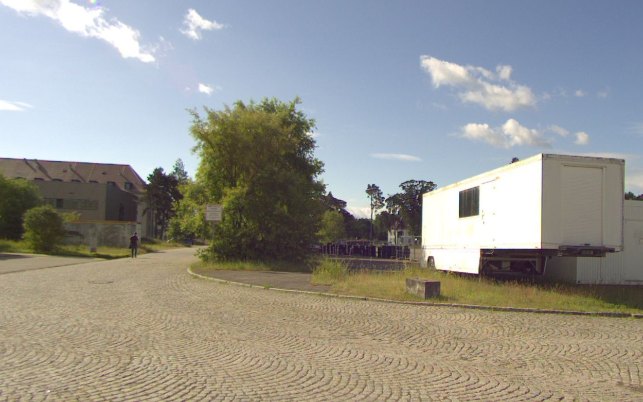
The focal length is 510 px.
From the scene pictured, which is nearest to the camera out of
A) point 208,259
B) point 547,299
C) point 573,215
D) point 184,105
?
point 547,299

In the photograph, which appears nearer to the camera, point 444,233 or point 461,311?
point 461,311

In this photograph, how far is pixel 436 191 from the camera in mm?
21138

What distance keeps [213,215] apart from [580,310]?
1744cm

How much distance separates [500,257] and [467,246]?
1.19 meters

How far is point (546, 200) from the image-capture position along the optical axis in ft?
42.9

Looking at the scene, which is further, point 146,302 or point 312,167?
point 312,167

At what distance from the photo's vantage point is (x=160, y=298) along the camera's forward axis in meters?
12.2

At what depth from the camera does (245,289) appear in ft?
48.8

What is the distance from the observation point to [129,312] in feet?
32.2

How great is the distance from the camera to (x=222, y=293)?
13725 millimetres

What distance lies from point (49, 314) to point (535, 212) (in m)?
11.4

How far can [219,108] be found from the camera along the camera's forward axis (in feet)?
85.4

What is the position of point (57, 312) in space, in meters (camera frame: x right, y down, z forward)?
(-4.81, 1.97, 9.53)

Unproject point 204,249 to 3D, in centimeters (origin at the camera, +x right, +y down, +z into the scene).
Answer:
(-613, 247, 2710)

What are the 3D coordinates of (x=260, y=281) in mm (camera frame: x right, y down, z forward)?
(-1961, 2506, 16415)

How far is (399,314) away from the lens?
10.4 m

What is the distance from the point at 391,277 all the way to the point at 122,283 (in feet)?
27.9

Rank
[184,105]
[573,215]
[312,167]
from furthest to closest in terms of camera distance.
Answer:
[312,167] → [184,105] → [573,215]

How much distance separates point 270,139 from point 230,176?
2832 mm

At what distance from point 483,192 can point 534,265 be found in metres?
3.38

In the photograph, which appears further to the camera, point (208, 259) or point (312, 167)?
point (312, 167)

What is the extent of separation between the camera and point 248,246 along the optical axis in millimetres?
25772
